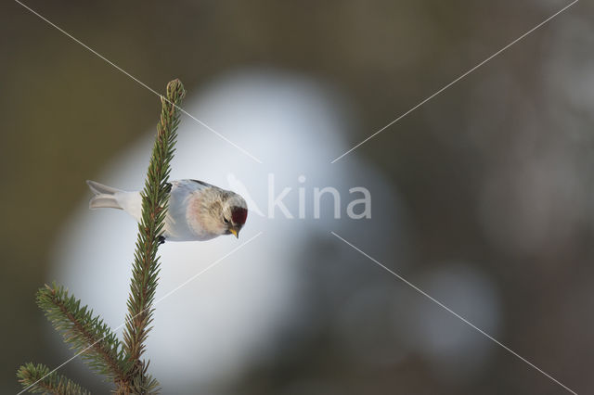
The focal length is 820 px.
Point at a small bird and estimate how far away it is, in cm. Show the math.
Location: (183, 210)
Endpoints: (92, 198), (246, 217)
Size in the image = √((246 - 92)² + (217 - 198)²) = 155 px
Actual size ≈ 12.4 cm
Distance from the camera = focal length · actual size / size in the image = 820 · 12.4 / 155 = 65.6 cm
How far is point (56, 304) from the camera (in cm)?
55.7
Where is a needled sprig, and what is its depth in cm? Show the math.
Location: (84, 332)
Endpoints: (42, 288), (126, 376)
Size in the image = √((126 - 42)² + (376 - 288)²) = 122 px
Actual size ≈ 8.4 cm
Distance from the camera = focal length · actual size / size in the image = 820 · 8.4 / 122 = 56.5 cm
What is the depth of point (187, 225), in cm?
65.6
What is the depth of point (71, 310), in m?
0.562
